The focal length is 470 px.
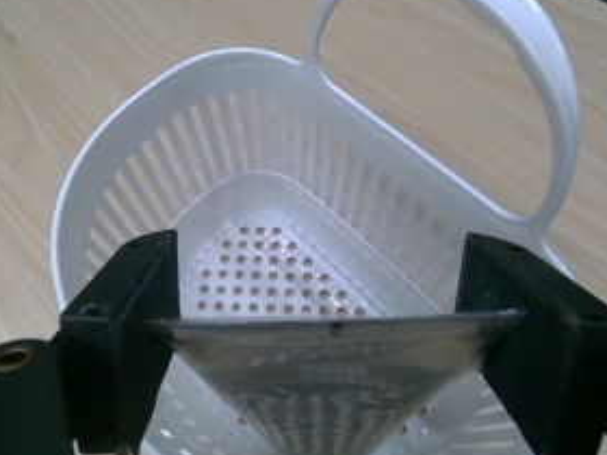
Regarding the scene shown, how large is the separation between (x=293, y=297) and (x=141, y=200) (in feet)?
0.29

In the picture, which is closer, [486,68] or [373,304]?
[373,304]

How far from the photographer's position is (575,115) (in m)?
0.10

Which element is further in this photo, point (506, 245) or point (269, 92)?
point (269, 92)

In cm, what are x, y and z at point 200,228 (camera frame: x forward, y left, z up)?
(23.3, 5.2, -0.1)

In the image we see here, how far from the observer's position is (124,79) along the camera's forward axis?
0.30m

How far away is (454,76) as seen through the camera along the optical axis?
301 mm

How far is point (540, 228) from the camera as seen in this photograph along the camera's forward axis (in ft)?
0.41

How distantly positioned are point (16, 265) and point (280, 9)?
0.786 feet

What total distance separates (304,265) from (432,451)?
9.9 cm

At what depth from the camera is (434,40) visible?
0.32 metres

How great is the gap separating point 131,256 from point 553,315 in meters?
0.07

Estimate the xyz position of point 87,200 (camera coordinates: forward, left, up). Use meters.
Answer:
(0.150, 0.071, 0.009)

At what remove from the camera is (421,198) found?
160mm

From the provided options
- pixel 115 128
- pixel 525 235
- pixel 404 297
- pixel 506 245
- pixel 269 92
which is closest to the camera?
pixel 506 245

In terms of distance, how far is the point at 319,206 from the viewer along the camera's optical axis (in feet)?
0.73

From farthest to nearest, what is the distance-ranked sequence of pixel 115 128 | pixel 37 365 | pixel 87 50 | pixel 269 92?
pixel 87 50 → pixel 269 92 → pixel 115 128 → pixel 37 365

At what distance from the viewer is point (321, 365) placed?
0.246ft

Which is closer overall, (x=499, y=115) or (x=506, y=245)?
(x=506, y=245)

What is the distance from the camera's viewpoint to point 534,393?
77mm

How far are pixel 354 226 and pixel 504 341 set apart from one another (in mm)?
129

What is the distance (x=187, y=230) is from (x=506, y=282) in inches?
6.62

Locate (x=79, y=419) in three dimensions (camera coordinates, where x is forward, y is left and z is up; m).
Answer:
(0.069, 0.034, -0.029)
